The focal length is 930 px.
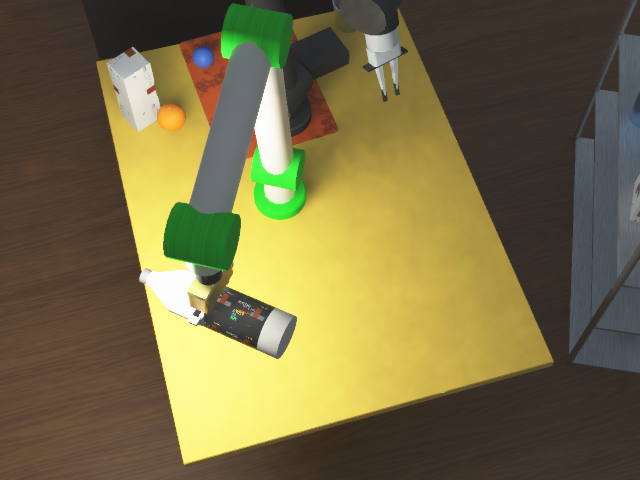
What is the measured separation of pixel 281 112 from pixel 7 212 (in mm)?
1448

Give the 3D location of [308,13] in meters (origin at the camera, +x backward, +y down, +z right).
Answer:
(-3.082, -0.754, -0.038)

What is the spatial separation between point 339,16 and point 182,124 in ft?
1.712

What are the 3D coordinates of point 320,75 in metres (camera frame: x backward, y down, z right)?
(-2.451, -0.436, 0.001)

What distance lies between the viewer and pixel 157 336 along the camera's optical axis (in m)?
2.090

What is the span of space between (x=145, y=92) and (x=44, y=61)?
1164mm

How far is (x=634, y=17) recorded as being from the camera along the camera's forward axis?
3.388m

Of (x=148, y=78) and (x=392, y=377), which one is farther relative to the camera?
(x=148, y=78)

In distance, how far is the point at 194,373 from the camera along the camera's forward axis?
2.048m

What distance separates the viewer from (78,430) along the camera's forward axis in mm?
2613

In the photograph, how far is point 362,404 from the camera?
79.34 inches

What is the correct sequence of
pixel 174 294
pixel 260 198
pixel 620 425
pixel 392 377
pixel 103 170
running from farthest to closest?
pixel 103 170
pixel 620 425
pixel 260 198
pixel 392 377
pixel 174 294

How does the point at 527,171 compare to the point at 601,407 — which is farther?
the point at 527,171

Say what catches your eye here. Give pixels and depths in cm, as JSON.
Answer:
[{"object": "box", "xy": [134, 88], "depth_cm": 223.4}]

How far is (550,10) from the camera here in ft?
11.162

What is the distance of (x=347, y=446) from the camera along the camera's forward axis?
259.6 centimetres

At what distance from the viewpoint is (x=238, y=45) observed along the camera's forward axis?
1.614m

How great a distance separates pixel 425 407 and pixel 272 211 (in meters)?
0.817
